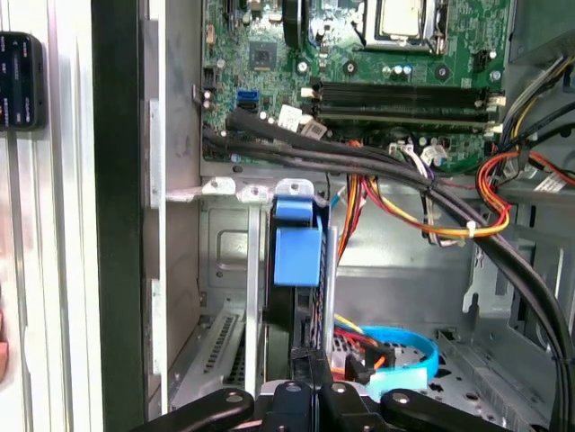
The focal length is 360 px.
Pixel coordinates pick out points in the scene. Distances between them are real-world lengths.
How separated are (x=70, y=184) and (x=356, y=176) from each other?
25.4 cm

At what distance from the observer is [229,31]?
280 mm

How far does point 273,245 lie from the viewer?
16.5 cm

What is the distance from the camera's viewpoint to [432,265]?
32.3cm

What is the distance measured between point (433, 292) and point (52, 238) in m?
0.355

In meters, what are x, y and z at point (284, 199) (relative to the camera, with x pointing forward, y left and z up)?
(0.161, 0.002, 0.010)

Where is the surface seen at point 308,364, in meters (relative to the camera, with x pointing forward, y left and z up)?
(0.144, -0.008, -0.058)

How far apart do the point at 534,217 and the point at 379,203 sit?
0.117 m

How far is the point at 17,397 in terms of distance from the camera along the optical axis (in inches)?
13.42

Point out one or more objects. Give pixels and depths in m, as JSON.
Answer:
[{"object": "disk", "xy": [297, 261], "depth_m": 0.163}]

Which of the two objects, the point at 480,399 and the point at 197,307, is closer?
the point at 480,399

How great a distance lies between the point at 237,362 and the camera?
0.239 metres

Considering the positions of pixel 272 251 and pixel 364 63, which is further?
pixel 364 63

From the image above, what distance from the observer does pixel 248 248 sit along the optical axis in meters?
0.167

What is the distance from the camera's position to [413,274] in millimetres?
324

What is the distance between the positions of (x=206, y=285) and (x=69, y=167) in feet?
0.531

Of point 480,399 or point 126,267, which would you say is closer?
point 126,267

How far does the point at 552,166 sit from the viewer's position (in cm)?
25.2
